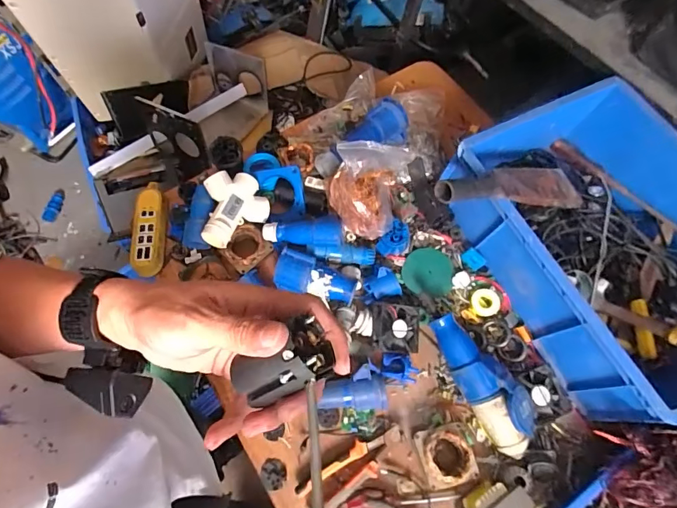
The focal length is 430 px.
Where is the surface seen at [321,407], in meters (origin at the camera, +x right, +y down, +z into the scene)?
(-0.033, 0.249, 0.726)

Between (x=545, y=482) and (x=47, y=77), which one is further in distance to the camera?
(x=47, y=77)

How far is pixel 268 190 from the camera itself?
0.859 meters

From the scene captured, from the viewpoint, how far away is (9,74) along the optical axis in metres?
1.268

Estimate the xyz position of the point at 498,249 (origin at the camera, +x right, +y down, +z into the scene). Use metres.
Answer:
(0.278, -0.012, 0.815)

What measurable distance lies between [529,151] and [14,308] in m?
0.930

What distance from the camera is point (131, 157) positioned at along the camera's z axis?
3.844 ft

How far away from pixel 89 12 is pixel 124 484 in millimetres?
1024

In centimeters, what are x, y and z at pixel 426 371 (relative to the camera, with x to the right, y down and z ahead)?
(14.8, 20.3, 79.7)

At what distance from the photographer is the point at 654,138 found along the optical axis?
879mm

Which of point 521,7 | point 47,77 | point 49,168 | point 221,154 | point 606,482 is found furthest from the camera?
point 49,168

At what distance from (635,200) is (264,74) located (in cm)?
93.8

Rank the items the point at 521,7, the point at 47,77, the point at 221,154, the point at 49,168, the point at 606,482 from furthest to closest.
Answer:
1. the point at 49,168
2. the point at 47,77
3. the point at 521,7
4. the point at 221,154
5. the point at 606,482

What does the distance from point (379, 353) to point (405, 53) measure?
1060 mm

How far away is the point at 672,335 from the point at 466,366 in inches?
11.44

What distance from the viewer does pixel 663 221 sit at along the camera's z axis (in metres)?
0.857

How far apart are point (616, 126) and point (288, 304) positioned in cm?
90.7

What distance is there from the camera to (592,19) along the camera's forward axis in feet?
2.804

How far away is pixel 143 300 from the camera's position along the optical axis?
260 millimetres

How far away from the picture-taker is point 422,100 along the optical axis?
971 mm

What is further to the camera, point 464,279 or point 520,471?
point 464,279

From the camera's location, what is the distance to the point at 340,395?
725mm

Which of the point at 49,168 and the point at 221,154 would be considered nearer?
the point at 221,154
